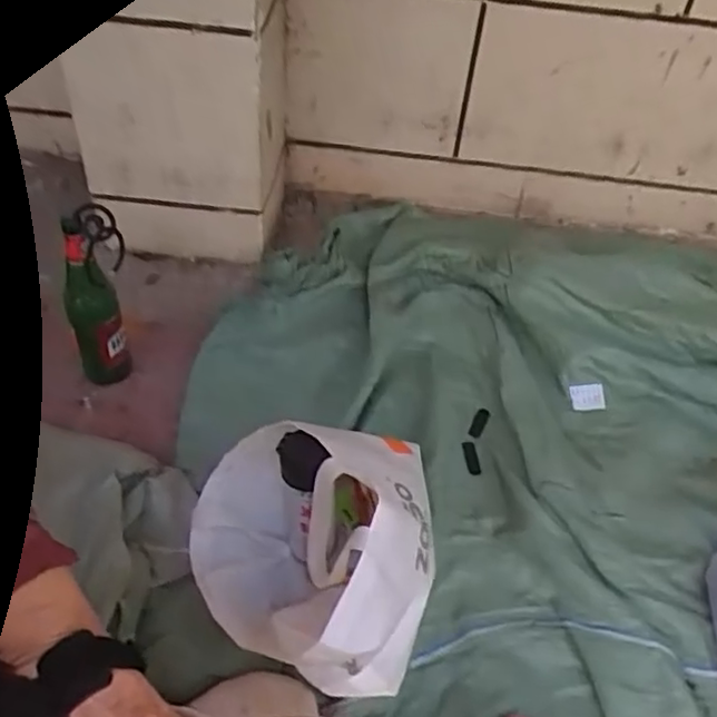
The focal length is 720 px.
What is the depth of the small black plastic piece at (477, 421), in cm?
109.8
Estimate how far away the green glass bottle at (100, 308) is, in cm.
101.5
